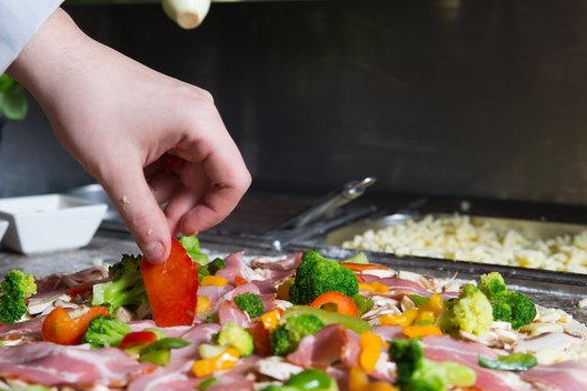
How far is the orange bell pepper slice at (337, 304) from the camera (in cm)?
64.9
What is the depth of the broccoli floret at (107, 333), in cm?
61.6
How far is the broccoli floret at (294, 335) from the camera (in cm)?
59.7
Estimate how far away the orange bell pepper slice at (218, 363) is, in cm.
59.3
